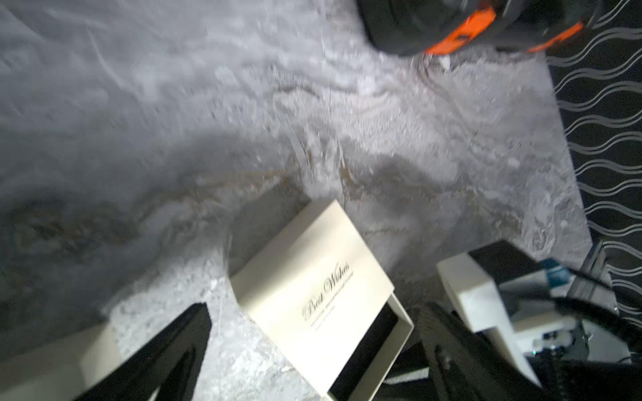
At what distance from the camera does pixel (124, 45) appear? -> 12.8 centimeters.
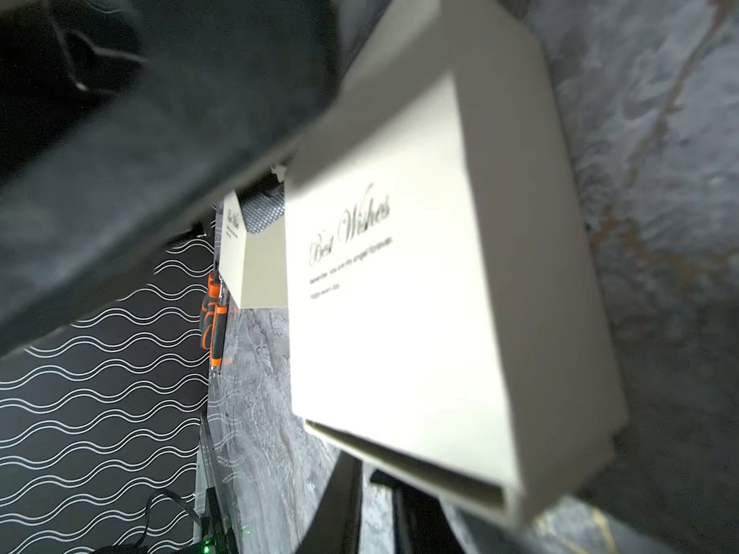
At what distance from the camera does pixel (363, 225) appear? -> 6.8 centimeters.
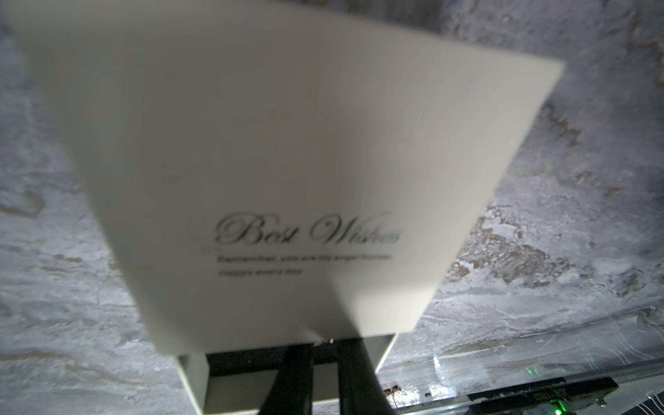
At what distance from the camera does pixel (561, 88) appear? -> 8.1 centimeters.
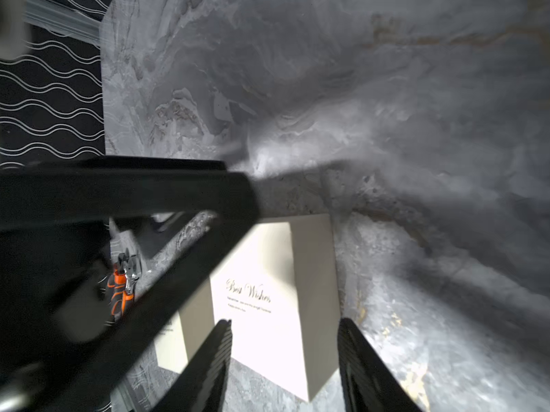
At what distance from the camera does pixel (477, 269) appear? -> 8.6 centimeters.
